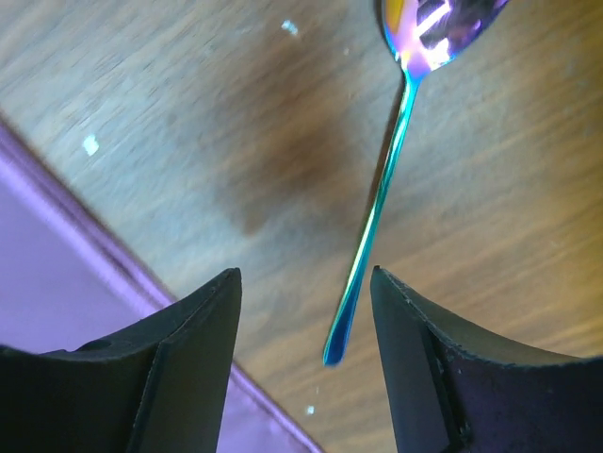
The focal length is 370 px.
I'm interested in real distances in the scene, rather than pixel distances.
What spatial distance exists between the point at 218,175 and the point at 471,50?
10.4 cm

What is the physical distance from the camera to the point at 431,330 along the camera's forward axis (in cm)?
8.5

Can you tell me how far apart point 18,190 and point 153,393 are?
5.05 inches

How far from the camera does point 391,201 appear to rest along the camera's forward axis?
0.159m

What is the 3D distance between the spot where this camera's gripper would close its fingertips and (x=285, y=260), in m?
0.026

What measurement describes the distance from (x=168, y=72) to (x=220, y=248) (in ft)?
0.245

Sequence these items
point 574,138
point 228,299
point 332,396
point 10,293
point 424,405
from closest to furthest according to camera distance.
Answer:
point 424,405
point 228,299
point 574,138
point 10,293
point 332,396

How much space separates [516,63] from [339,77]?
64 mm

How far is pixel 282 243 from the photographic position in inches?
6.59

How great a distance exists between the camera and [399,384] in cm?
10.8

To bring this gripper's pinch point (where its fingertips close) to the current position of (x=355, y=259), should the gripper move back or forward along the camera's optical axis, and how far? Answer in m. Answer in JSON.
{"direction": "forward", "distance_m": 0.024}

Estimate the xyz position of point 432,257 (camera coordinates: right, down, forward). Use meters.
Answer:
(0.059, 0.012, 0.176)

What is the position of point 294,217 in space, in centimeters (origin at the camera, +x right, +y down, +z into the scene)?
(-0.6, -0.6, 16.0)

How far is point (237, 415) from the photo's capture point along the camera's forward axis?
0.234 meters

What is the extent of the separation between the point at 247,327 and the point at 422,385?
0.406 feet

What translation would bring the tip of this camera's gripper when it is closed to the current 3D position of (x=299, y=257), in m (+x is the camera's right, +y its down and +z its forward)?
(-0.003, -0.006, 0.023)

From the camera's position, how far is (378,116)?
0.140 m

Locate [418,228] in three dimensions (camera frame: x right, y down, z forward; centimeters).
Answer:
(4.9, -0.2, 16.7)

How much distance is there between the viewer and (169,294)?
0.590 feet

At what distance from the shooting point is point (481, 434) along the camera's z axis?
0.202 ft

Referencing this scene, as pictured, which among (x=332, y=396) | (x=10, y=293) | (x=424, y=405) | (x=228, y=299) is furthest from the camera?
(x=332, y=396)

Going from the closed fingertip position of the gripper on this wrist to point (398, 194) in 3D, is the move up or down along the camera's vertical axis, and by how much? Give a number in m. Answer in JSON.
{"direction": "up", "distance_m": 0.034}

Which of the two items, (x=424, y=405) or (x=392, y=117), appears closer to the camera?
(x=424, y=405)

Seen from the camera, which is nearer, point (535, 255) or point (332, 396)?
point (535, 255)

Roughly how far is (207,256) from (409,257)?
0.094 metres

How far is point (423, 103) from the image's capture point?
0.452 feet

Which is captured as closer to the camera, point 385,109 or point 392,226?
point 385,109
